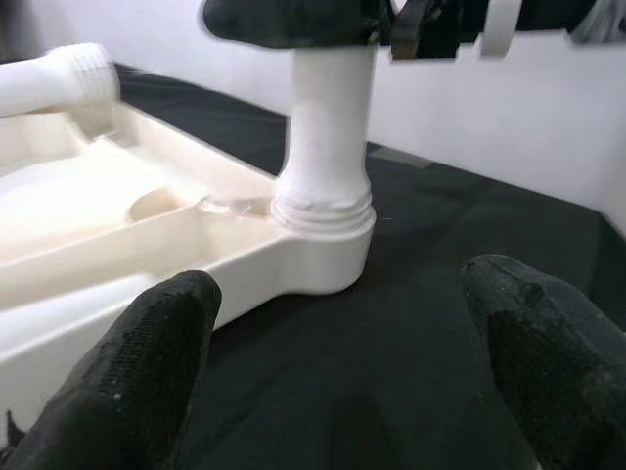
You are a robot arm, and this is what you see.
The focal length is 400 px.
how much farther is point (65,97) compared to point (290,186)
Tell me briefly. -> The gap is 12.4 centimetres.
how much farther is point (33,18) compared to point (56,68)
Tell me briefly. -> The gap is 46.0 centimetres.
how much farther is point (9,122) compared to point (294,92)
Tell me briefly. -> The gap is 10.0 centimetres.
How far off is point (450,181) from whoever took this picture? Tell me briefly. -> Roughly 40.8 centimetres from the viewpoint.
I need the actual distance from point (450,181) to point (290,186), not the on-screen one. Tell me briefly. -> approx 24.0 centimetres
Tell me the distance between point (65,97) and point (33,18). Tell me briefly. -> Roughly 66.2 centimetres in a straight line.
